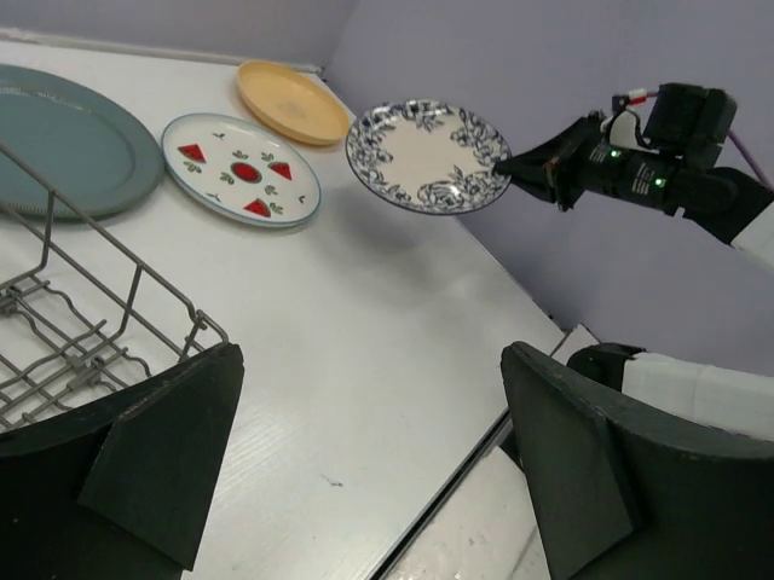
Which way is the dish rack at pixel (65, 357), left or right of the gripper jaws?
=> left
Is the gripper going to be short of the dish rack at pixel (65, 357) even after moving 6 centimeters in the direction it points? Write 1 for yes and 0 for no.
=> 1
